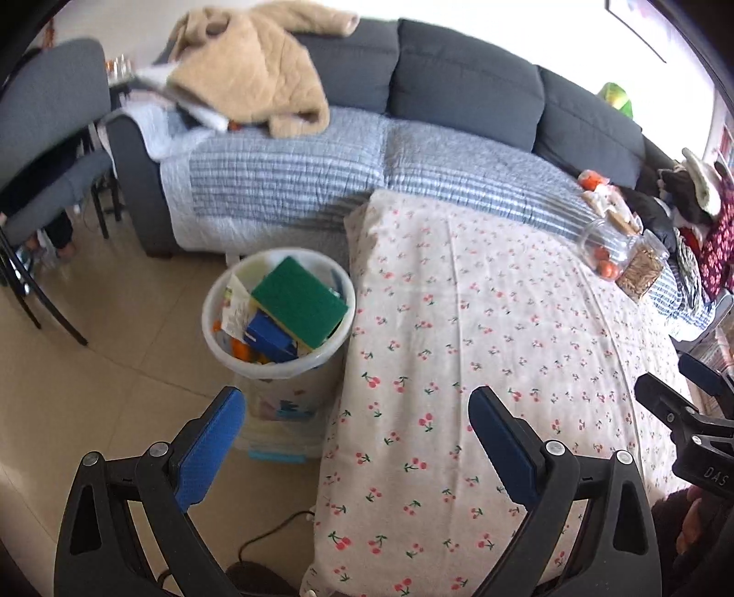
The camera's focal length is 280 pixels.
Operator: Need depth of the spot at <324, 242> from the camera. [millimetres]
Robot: About 624 mm from the camera.
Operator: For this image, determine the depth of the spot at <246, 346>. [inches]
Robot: Estimated at 11.6 in.
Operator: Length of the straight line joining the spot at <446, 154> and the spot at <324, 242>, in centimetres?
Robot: The distance is about 35.9 cm.
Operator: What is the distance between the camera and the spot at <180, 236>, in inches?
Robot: Its depth is about 25.5 in.
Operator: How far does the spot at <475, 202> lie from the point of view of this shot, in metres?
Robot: Looks like 0.513 m.
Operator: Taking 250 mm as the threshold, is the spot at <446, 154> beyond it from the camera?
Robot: yes
